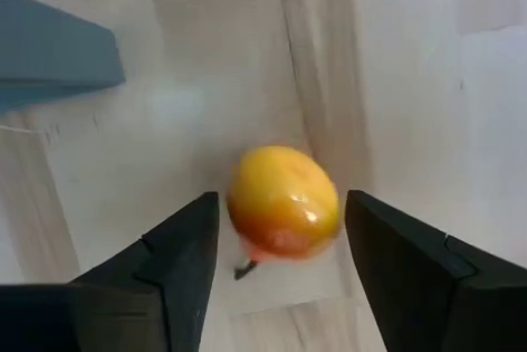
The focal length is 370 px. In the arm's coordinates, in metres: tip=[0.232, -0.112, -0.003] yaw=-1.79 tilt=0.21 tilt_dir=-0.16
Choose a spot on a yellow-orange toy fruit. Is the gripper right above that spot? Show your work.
Yellow-orange toy fruit: at (284, 201)
Going straight down, the gripper lands at: (291, 210)
Offset right in the picture: about -0.003 m
Offset up in the picture: about 0.008 m
Picture right, in the arm's axes = (cos(yaw), sin(yaw)) = (cos(-1.79), sin(-1.79)) = (-0.217, -0.976)
Picture up, in the arm's axes = (-sin(yaw), cos(yaw)) = (0.976, -0.217)
Move = offset right * picture right + offset up * picture up = -0.003 * (-0.217, -0.976) + 0.008 * (0.976, -0.217) = (0.008, 0.001) m
Target = tip + move = (0.232, -0.112) + (0.008, 0.001) = (0.240, -0.111) m
Distance to move = sqrt(0.008^2 + 0.001^2) = 0.008 m
Lined up (within 0.02 m)? 0.008 < 0.02, so yes
